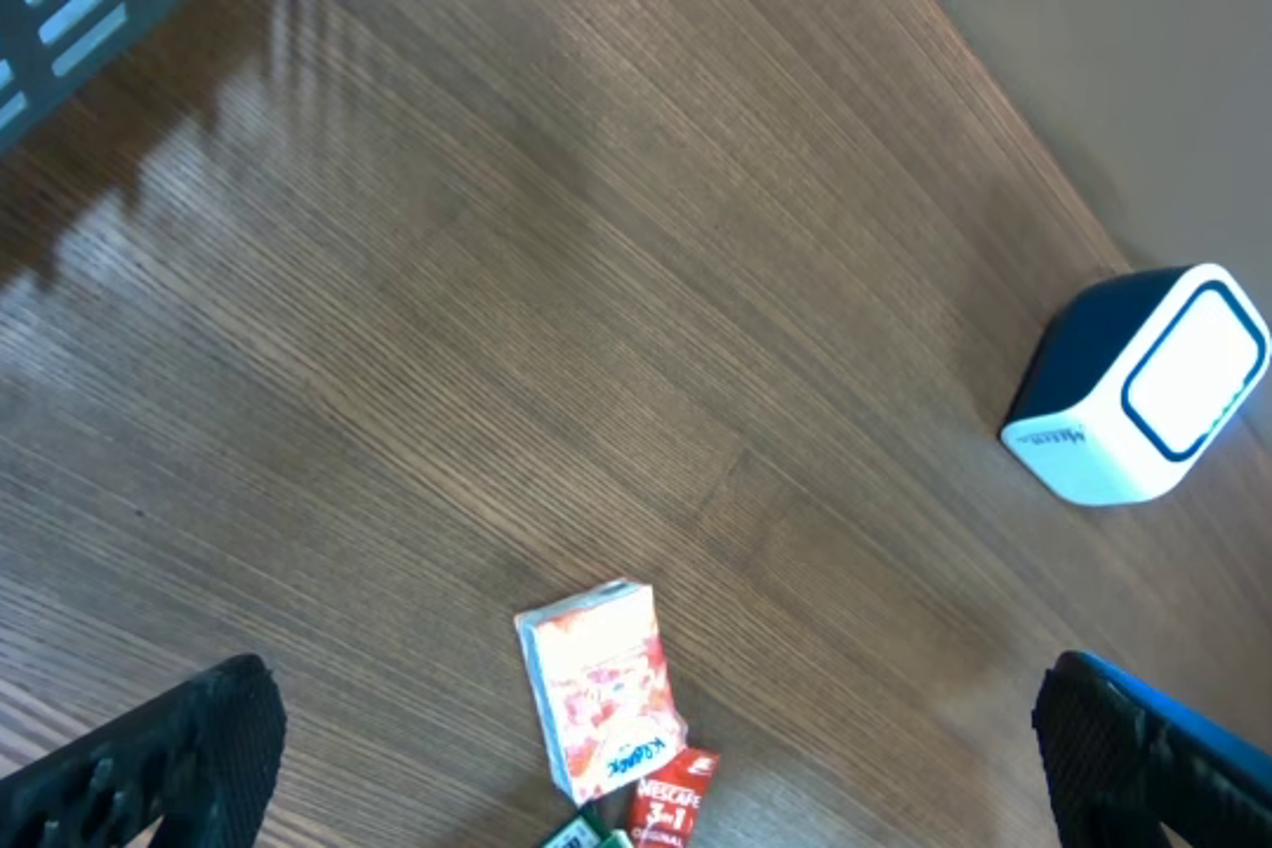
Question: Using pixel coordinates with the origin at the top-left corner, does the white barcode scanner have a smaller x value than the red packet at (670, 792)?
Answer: no

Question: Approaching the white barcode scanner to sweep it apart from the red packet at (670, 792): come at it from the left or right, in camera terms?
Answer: left

